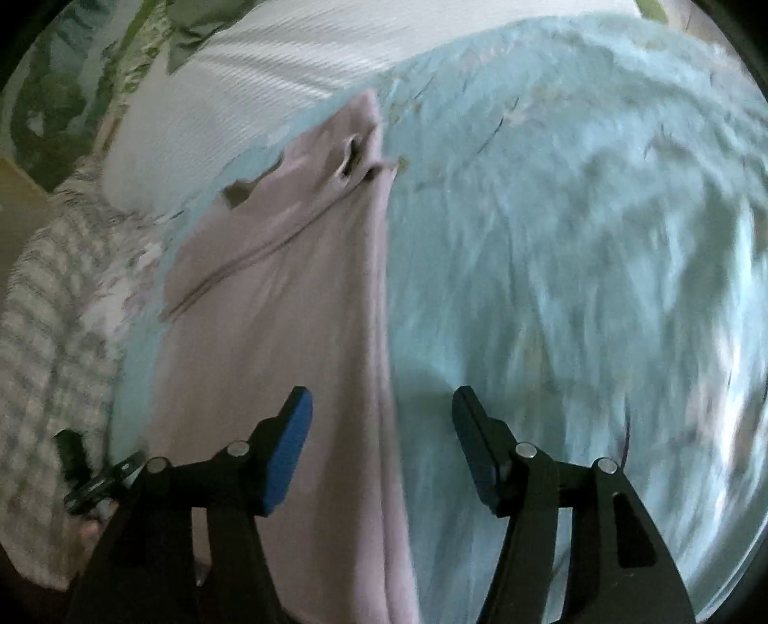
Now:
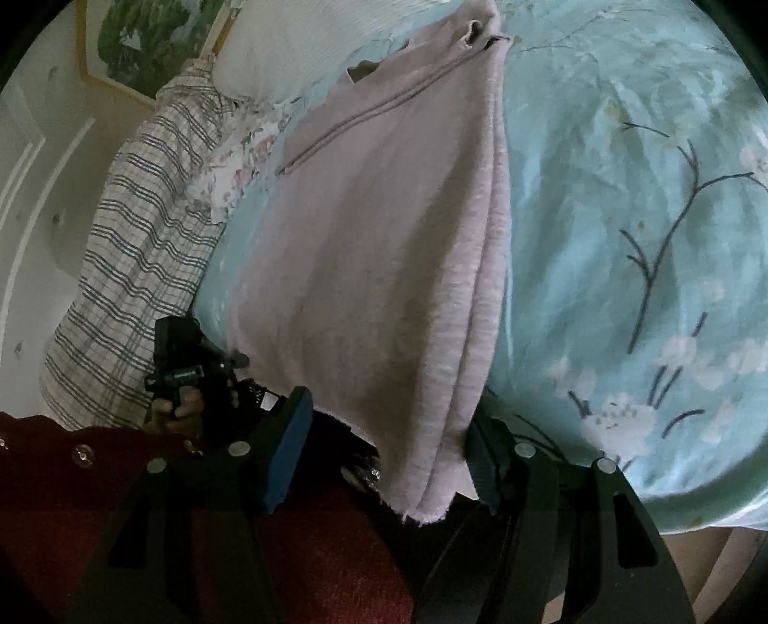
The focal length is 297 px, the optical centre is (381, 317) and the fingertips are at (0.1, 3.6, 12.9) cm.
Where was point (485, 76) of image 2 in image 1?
[365, 232]
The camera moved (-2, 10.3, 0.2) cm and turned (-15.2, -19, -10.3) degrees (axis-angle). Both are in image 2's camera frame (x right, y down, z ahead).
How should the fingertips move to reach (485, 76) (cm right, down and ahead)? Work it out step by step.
Match in image 1: (365, 232)
Lens distortion: too large to triangulate
Estimated depth ≈ 16.9 cm
Right of the camera ≈ 8.5 cm
Down from the camera ≈ -19.5 cm
From the fingertips = (right, down, depth) − fingertips = (8.5, -19.5, 16.9) − (0.1, 3.6, 12.9) = (8.4, -23.1, 4.0) cm
Between the fingers? no
